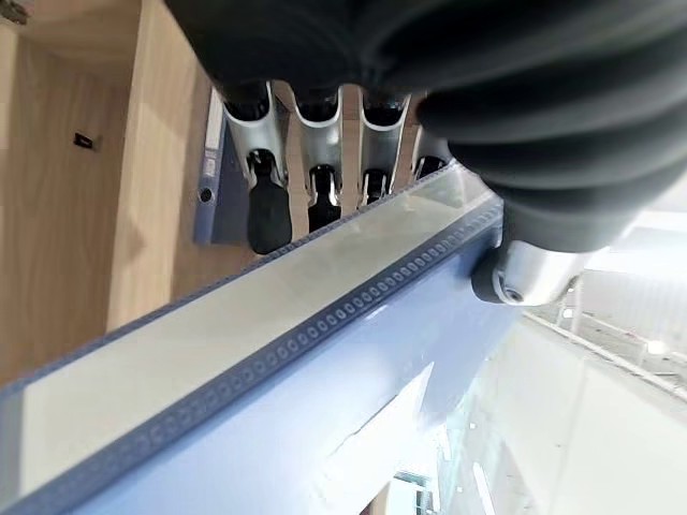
Estimate, in the real 3D scene, the distance from the point at 367,262 to the point at 491,329. Give it in mm. No need to be exact. -> About 101 mm
Measure how far the point at 104,464 and the point at 129,328 are from each other. Give it in mm. No need to be exact. -> About 29 mm
Which is farther from the spot the photo was taken from, the point at 129,328 or the point at 491,329? -> The point at 491,329
Is it more than 50 mm from the camera to the point at 367,262? Answer yes or no. -> Yes
Which one is more distant from the lens: the point at 324,293 or the point at 104,464? -> The point at 324,293
